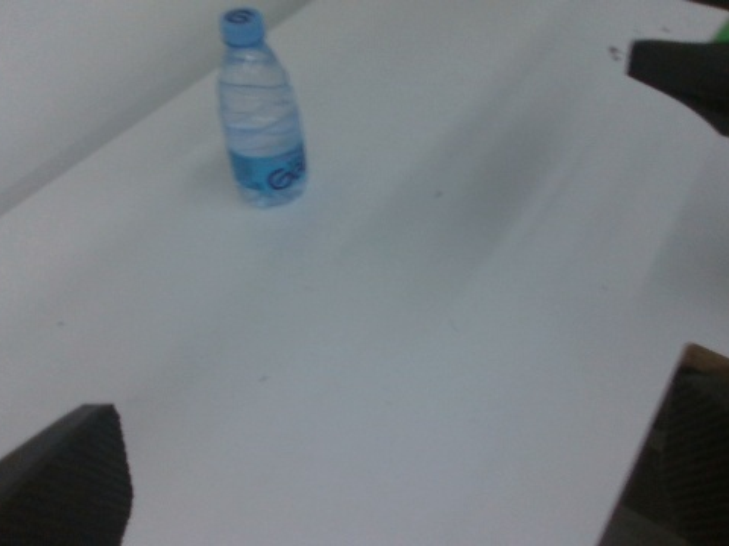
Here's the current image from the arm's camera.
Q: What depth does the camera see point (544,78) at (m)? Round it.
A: 0.71
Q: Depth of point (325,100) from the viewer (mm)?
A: 698
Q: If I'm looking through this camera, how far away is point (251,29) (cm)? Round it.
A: 49
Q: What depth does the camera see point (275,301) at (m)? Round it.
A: 0.54
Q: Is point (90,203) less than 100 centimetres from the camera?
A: Yes.
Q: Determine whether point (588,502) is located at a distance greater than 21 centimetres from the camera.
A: Yes.
